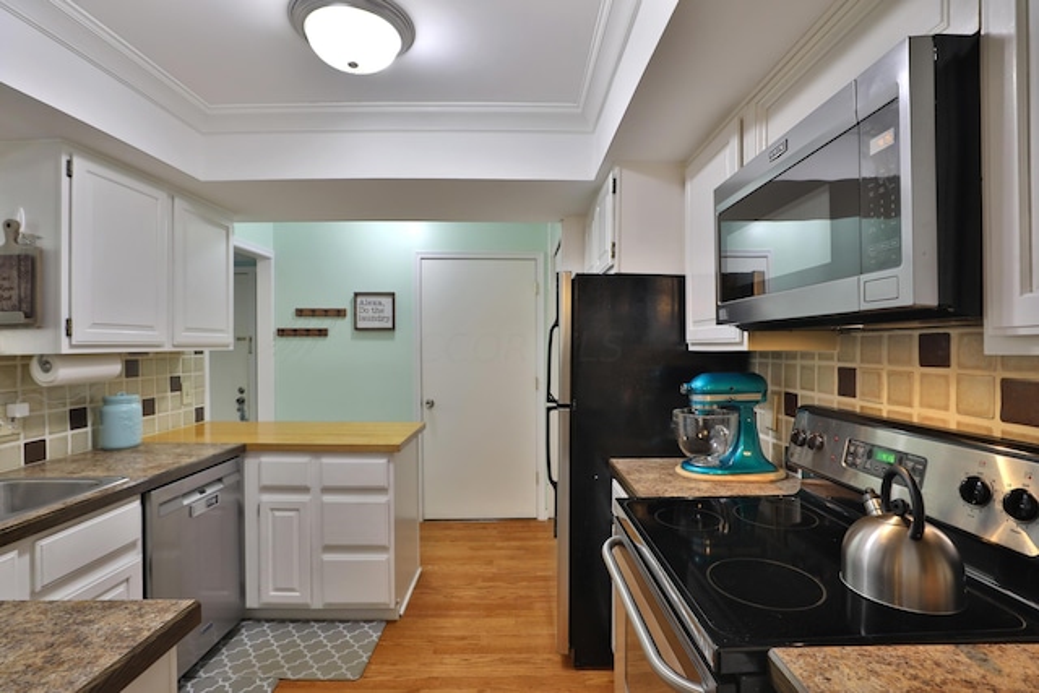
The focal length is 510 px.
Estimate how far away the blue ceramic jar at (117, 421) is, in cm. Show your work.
Edge pixels: (120, 393), (120, 449)
Actual size ≈ 23.9 cm
Size in pixels = 449 − 393 = 56 px
Depth = focal length × actual size / size in pixels = 510 × 23.9 / 56 = 217.7 cm
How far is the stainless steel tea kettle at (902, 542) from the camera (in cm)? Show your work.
Edge pixels: (901, 465), (901, 611)
Actual size ≈ 22.8 cm
Size in pixels = 611 − 465 = 146 px
Depth = focal length × actual size / size in pixels = 510 × 22.8 / 146 = 79.6 cm
